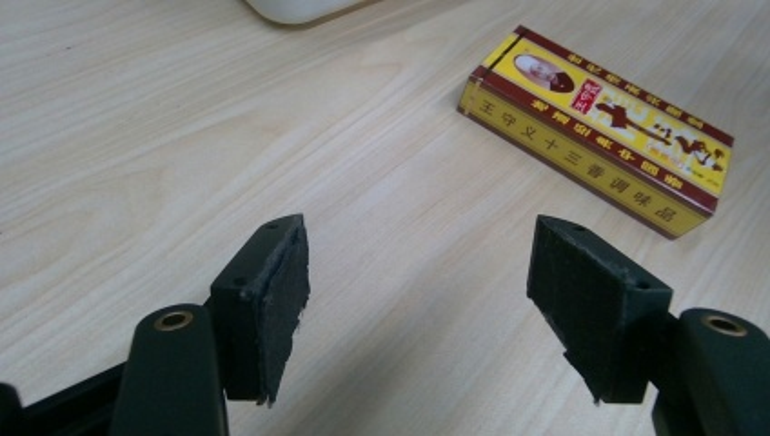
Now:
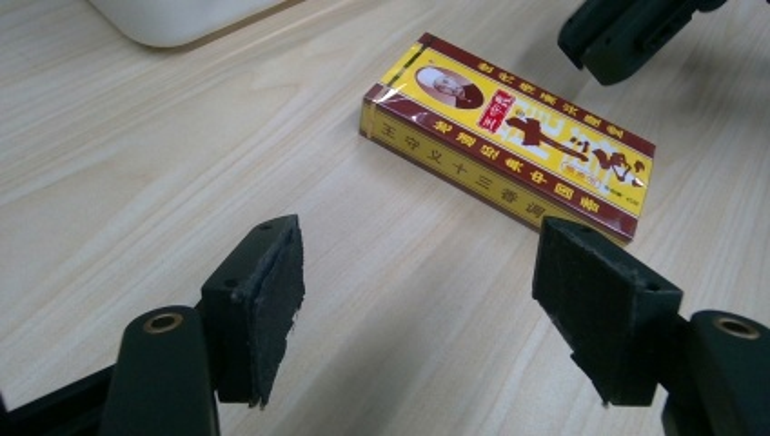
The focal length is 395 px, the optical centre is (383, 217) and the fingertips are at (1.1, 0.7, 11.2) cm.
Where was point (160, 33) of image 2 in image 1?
[289, 11]
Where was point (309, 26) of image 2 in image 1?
[408, 15]
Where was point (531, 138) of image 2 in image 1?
[618, 122]
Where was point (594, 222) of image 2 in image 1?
[677, 197]
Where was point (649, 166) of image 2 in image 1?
[728, 154]
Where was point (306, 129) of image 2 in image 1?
[410, 103]
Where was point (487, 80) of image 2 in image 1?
[577, 70]
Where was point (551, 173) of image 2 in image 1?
[638, 152]
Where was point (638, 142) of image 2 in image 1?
[717, 133]
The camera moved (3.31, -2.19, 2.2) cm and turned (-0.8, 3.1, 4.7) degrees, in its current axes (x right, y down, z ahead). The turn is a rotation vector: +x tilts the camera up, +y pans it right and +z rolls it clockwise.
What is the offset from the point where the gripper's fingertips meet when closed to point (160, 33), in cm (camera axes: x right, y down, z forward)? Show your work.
In image 1: (289, 11)
Lens distortion: small
With the camera's turn undone = (289, 11) rotated by (0.8, -3.1, -4.7) degrees = (248, 10)
Disparity in x = 248 - 160 = 88 px
Pixels from centre = 248 - 383 = -135 px
Depth = (focal length × move right - pixels from centre × move ahead) / disparity = (395 × 3.31 - (-135) × 2.2) / 88 = (1307.45 - (-297)) / 88 = 1604.45 / 88 = 18.2 cm
Right of the camera = (x - centre x) × depth / focal length = (160 - 383) × 18.2 / 395 = -10.3 cm
Down from the camera = (y - centre y) × depth / focal length = (33 - 217) × 18.2 / 395 = -8.5 cm
Offset = (right, down, depth) - fingertips = (-10.3, -8.5, 18.2) - (1.1, 0.7, 11.2) = (-11.4, -9.2, 7.0) cm
Between the fingers? no
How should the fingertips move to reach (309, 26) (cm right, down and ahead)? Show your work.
In image 1: (408, 15)
Lens distortion: small
With the camera's turn undone = (408, 15) rotated by (0.8, -3.1, -4.7) degrees = (370, 8)
Disparity in x = 370 - 309 = 61 px
Pixels from centre = 370 - 383 = -13 px
Depth = (focal length × move right - pixels from centre × move ahead) / disparity = (395 × 3.31 - (-13) × 2.2) / 61 = (1307.45 - (-28.6)) / 61 = 1336.05 / 61 = 21.9 cm
Right of the camera = (x - centre x) × depth / focal length = (309 - 383) × 21.9 / 395 = -4.1 cm
Down from the camera = (y - centre y) × depth / focal length = (26 - 217) × 21.9 / 395 = -10.6 cm
Offset = (right, down, depth) - fingertips = (-4.1, -10.6, 21.9) - (1.1, 0.7, 11.2) = (-5.2, -11.3, 10.7) cm
Between the fingers? no
